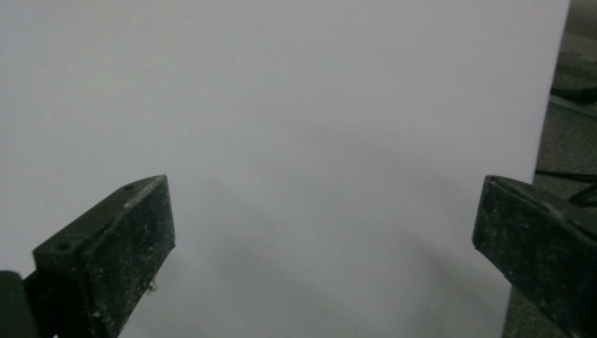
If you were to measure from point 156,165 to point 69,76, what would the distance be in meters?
0.089

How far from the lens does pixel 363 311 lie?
0.106 meters

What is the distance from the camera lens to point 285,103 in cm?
15.7

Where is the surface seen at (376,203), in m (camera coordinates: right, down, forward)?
(0.033, 0.014, 0.127)

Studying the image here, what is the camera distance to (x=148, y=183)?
0.081 metres

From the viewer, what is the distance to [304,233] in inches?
4.75

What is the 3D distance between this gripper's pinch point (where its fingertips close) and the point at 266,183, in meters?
0.030

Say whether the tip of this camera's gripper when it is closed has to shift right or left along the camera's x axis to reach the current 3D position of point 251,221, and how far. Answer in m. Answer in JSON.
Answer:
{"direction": "left", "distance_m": 0.028}

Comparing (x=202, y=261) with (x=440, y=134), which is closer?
(x=202, y=261)

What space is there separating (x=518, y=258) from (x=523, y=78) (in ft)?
0.437

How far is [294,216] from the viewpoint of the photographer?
0.124 m

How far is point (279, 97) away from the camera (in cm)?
15.9

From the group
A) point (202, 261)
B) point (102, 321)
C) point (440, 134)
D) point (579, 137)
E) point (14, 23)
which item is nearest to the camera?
point (102, 321)

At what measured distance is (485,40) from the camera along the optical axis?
18.3cm

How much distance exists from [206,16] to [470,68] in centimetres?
16.7

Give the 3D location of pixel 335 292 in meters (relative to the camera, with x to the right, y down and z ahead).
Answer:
(0.014, 0.044, 0.110)

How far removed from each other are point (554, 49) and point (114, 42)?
0.863 ft

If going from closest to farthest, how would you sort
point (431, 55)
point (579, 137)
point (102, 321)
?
point (102, 321), point (431, 55), point (579, 137)

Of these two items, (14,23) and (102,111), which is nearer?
(102,111)

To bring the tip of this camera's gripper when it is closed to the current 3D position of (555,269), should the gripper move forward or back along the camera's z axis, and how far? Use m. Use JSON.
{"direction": "back", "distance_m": 0.046}

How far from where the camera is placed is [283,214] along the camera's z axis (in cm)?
12.5

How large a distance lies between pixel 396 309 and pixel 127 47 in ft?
0.662

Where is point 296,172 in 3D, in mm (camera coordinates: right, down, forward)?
(-1, 2, 135)

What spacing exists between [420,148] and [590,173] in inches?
59.92

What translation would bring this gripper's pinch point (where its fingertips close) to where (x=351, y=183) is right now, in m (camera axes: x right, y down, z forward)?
(0.014, 0.000, 0.019)

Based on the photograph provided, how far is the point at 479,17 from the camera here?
0.196 metres

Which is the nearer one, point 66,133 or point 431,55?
point 66,133
